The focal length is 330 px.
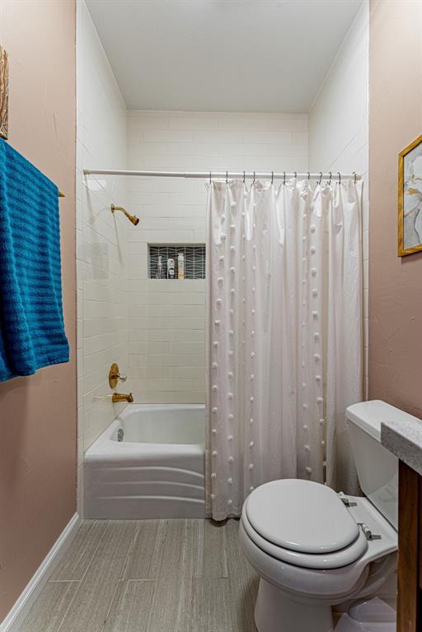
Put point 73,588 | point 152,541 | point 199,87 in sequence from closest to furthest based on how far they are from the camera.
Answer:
1. point 73,588
2. point 152,541
3. point 199,87

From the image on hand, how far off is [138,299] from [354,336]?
65.0 inches

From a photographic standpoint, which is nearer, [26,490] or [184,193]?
[26,490]

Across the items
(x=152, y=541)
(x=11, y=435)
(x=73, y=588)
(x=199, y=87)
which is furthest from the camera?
(x=199, y=87)

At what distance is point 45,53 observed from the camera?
4.50 ft

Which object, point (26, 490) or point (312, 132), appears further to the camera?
point (312, 132)

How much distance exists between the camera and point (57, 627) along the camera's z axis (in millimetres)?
1196

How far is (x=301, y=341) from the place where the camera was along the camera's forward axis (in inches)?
68.3

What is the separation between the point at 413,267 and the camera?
1314 mm

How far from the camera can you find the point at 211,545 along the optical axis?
1.62 m

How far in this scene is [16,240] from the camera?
1063 mm

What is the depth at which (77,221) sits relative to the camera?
1.73 meters

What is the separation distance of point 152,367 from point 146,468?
0.97 metres

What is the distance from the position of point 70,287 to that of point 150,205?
129cm

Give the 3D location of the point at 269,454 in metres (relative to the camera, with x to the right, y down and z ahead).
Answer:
(0.31, 0.72, 1.74)

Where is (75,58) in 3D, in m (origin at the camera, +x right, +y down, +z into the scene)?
(-0.68, -1.29, 1.67)

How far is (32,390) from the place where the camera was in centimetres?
129

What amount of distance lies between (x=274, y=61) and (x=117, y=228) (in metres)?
1.48

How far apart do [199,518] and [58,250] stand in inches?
61.2

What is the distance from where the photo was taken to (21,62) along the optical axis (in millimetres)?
1202

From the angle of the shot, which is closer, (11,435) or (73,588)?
(11,435)

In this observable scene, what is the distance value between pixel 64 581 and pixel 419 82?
2435mm

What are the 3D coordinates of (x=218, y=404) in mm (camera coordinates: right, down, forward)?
(41, 461, 1734)
